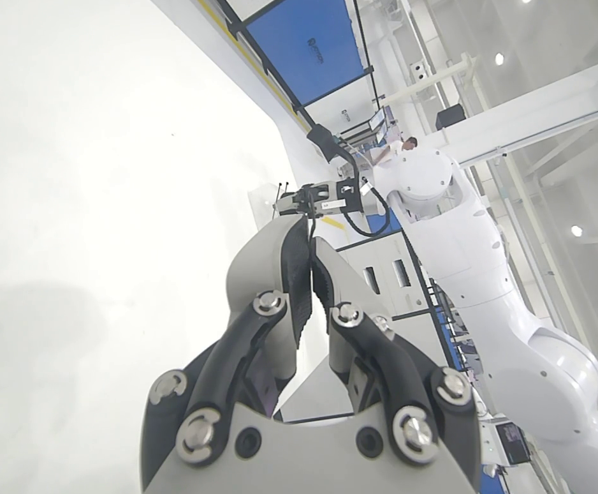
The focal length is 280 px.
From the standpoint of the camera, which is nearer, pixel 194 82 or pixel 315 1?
pixel 194 82

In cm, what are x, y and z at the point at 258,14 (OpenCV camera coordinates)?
(-26.6, -155.1, 177.0)

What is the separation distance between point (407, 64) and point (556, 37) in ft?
5.140

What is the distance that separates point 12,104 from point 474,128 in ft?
10.053

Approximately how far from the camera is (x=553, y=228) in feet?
11.894

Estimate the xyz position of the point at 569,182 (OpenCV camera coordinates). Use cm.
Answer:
(313.3, -75.9, 315.5)

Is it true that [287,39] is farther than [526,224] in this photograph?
No

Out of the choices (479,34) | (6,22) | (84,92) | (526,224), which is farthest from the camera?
(526,224)

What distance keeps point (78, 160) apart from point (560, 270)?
5.009 metres

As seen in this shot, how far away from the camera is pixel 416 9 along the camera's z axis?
3.728m

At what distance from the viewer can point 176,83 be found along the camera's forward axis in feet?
1.216

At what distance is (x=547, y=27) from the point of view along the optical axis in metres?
2.535

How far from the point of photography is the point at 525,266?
401.2 cm

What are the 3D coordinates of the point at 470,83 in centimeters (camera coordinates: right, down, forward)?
(231.3, -220.1, 358.1)

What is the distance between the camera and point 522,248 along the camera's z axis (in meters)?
3.972

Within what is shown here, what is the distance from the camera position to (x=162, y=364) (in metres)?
0.254

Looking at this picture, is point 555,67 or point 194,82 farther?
point 555,67

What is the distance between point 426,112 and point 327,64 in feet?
6.957

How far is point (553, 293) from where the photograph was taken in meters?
3.880

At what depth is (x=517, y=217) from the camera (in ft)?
12.877

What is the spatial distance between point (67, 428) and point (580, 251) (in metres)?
4.759

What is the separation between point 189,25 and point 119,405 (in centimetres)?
202.6

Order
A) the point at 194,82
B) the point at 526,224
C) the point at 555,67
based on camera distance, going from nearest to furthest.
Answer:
1. the point at 194,82
2. the point at 555,67
3. the point at 526,224
